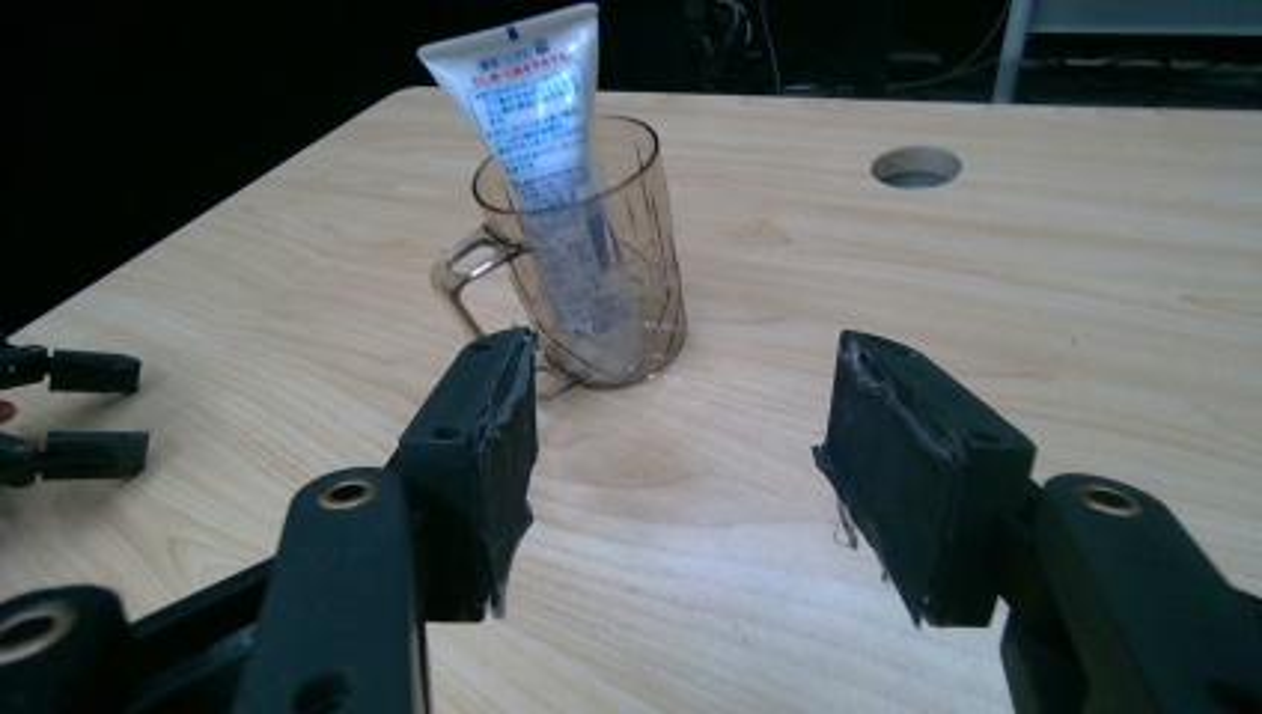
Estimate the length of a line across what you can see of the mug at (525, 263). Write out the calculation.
Real size ≈ 9.6 cm
Endpoints: (432, 277), (670, 242)
Size in pixels = √((670 − 432)² + (277 − 242)²) = 241 px
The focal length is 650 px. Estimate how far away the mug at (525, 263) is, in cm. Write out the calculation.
Depth = focal length × real size / size in pixels = 650 × 9.6 / 241 = 25.9 cm
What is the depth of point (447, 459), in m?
0.071
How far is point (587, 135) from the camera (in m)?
0.233
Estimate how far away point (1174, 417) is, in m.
0.233
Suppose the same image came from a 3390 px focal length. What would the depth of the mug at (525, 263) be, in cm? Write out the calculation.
Depth = focal length × real size / size in pixels = 3390 × 9.6 / 241 = 135.0 cm
